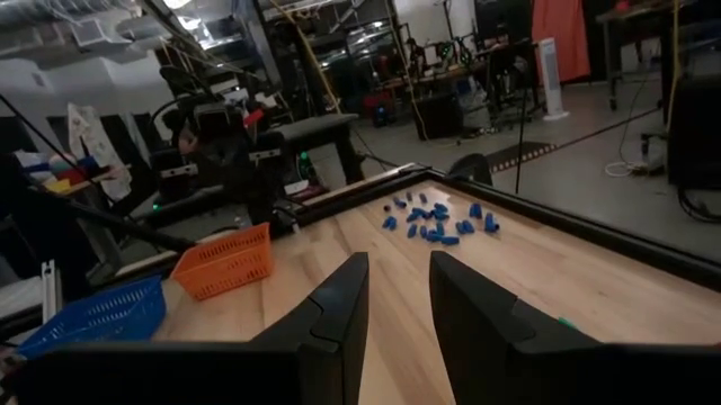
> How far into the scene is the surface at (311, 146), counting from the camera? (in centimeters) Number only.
117.9
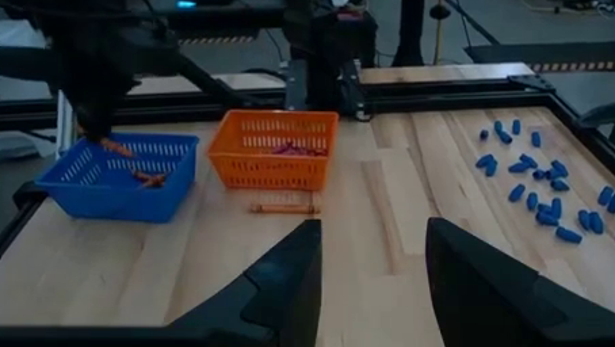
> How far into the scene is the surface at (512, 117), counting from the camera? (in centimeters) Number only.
67.1
